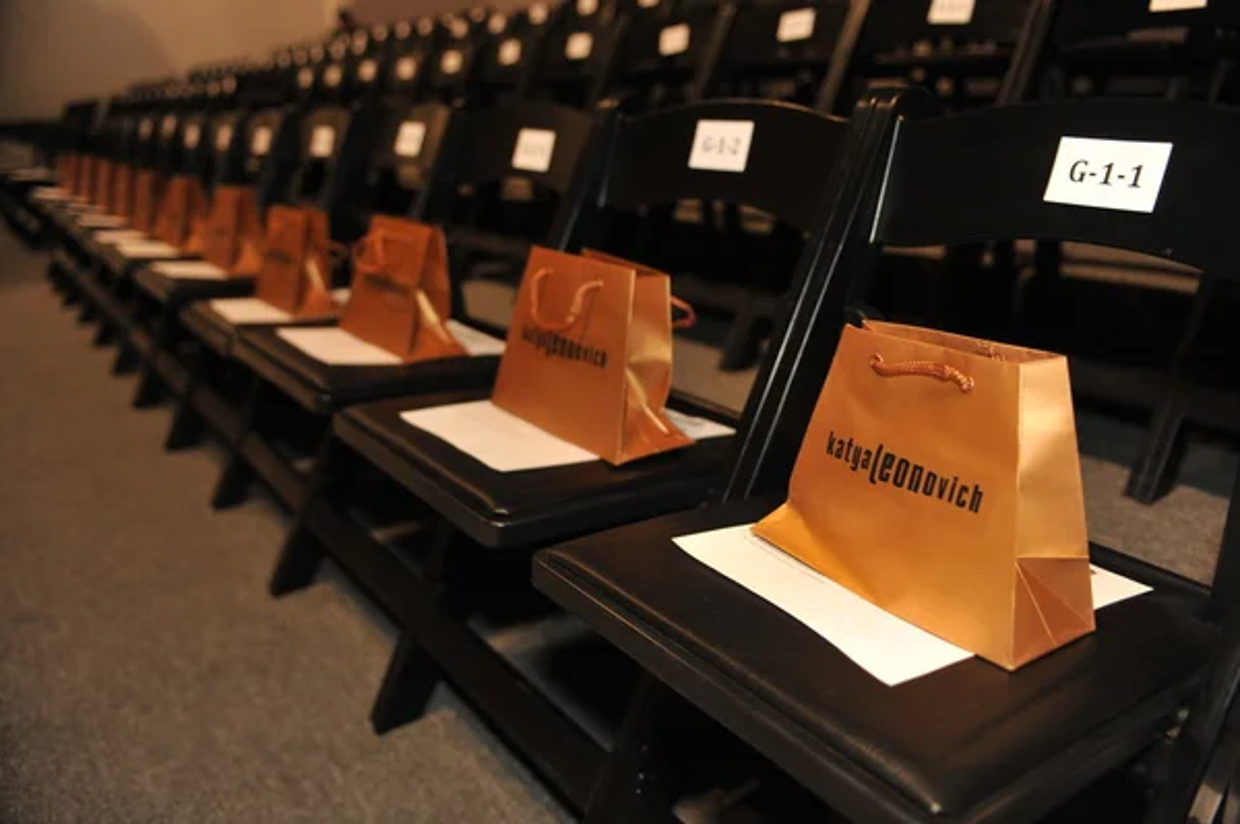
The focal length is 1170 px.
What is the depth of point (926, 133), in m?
0.945
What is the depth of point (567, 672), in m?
1.190
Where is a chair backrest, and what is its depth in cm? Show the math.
Location: (732, 176)
Edges: (587, 209), (852, 172)
Size in the image = √((852 - 587)² + (209 - 172)²) = 268 px
True size ≈ 25.6 cm
Depth = focal length × true size / size in the image = 1170 × 25.6 / 268 = 111.8 cm
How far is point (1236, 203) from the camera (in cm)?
78.9
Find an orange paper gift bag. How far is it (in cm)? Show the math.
Location: (945, 492)
Edges: (842, 339), (1057, 645)
Size in the image = √((1057 - 842)² + (645 - 339)²) = 374 px
True size ≈ 23.1 cm
Depth = focal length × true size / size in the image = 1170 × 23.1 / 374 = 72.3 cm
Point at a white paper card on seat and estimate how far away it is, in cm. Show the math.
Location: (844, 604)
Edges: (674, 542), (1145, 591)
Size in the image = √((1145 - 674)² + (591 - 542)²) = 474 px
True size ≈ 30.4 cm
Depth = focal length × true size / size in the image = 1170 × 30.4 / 474 = 75.0 cm
